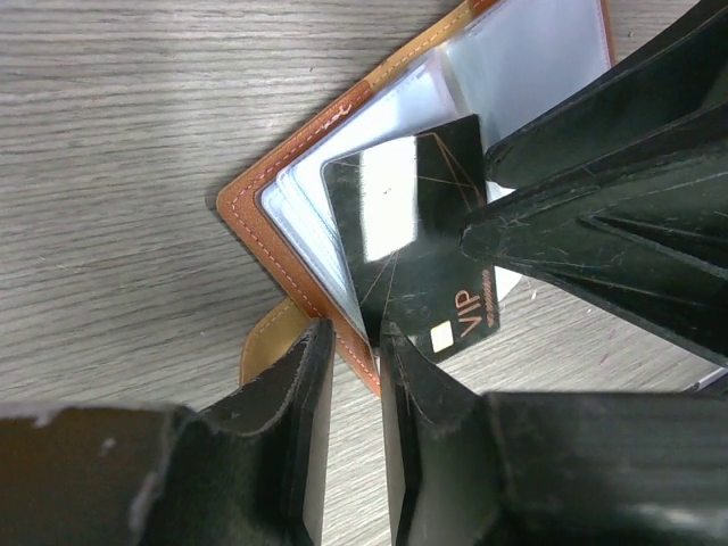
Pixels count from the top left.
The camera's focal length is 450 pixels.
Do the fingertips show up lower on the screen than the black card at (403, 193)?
yes

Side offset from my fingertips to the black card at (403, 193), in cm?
1.5 cm right

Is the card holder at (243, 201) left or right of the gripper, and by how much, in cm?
3.0 cm left

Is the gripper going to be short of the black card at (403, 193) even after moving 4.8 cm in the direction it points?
no

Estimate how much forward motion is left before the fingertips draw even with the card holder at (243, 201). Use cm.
1.4 cm

